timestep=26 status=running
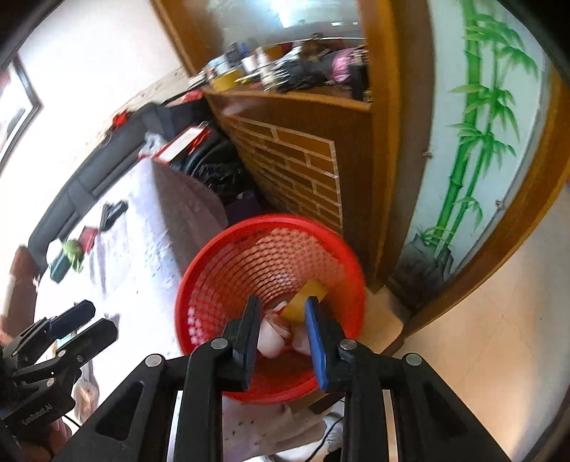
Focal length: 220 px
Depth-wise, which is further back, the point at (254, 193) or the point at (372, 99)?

the point at (254, 193)

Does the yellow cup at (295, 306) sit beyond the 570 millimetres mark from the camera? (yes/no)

no

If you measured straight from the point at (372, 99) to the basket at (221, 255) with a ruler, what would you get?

321 millimetres

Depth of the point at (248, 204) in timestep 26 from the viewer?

1105 millimetres

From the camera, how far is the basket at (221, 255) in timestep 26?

278 millimetres

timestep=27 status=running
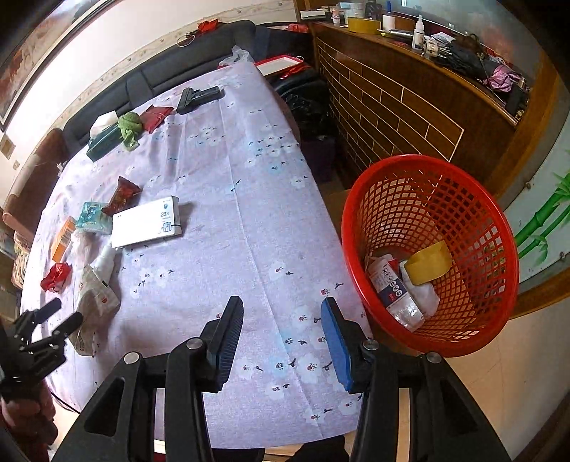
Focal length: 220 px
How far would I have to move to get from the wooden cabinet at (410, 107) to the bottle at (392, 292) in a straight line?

500 millimetres

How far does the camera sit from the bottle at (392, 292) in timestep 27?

245 millimetres

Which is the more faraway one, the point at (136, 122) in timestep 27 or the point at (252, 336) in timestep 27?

the point at (136, 122) in timestep 27

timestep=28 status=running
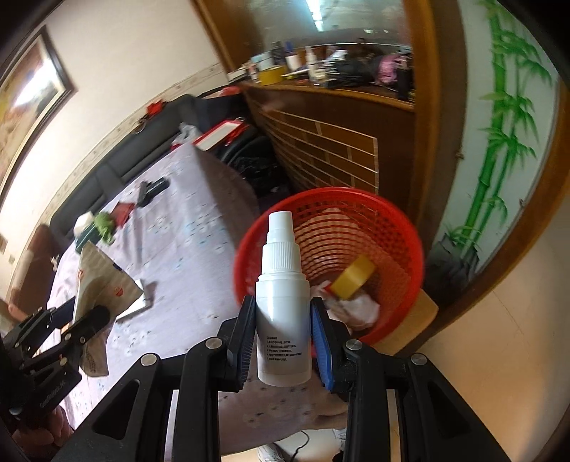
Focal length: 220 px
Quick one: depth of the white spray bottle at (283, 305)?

104 millimetres

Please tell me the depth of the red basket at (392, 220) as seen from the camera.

234 millimetres

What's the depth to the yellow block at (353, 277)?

292 millimetres

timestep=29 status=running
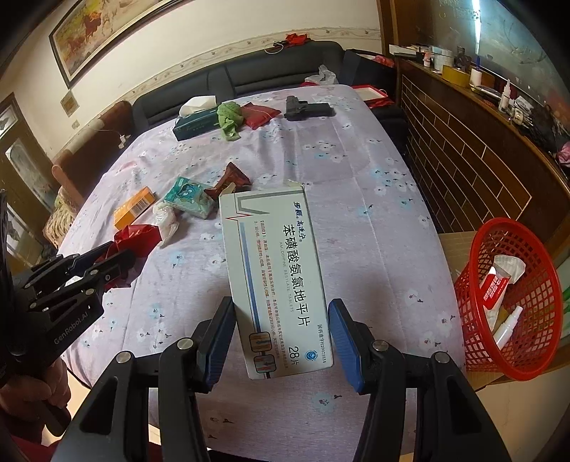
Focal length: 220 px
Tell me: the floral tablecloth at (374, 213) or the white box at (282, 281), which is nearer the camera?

the white box

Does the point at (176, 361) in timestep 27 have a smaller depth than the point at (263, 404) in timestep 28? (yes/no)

yes

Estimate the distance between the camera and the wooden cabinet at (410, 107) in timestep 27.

417 millimetres

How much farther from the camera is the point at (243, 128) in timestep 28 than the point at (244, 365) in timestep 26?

1014 millimetres

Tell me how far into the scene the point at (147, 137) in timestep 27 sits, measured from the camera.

396 millimetres

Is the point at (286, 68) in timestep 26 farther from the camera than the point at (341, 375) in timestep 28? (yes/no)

yes

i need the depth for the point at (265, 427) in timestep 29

151 millimetres

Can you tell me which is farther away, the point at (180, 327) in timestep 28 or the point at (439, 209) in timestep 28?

the point at (439, 209) in timestep 28

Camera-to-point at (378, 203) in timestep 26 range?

439 millimetres

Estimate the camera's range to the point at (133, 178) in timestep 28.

1299 millimetres

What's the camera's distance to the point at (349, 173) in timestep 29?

317 millimetres

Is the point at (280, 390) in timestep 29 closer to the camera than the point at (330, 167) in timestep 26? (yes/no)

yes

